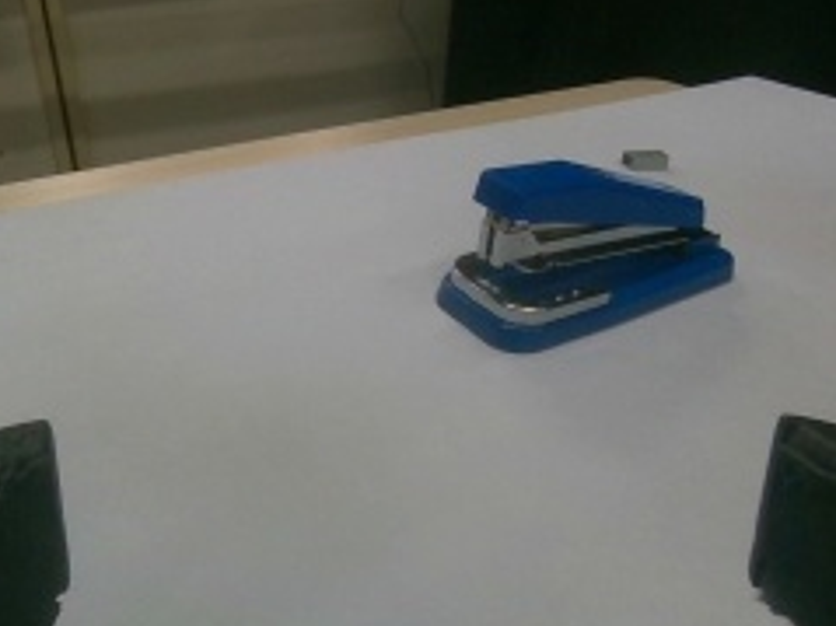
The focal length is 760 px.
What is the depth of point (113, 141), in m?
1.484
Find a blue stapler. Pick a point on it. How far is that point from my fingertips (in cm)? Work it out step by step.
Where the fingertips would meet: at (397, 453), depth ≈ 11.4 cm
Blue stapler: at (596, 250), depth ≈ 30.5 cm
Ahead = object depth − fingertip depth = 30.5 − 11.4 = 19.1 cm
Right of the fingertips ≈ 9.6 cm
Down from the fingertips ≈ -6.9 cm
Total distance = √(ahead² + right² + down²) = √(19.1² + 9.6² + (-6.9)²) = 22.5 cm
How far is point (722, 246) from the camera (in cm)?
36.8
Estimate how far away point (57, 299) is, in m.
0.319
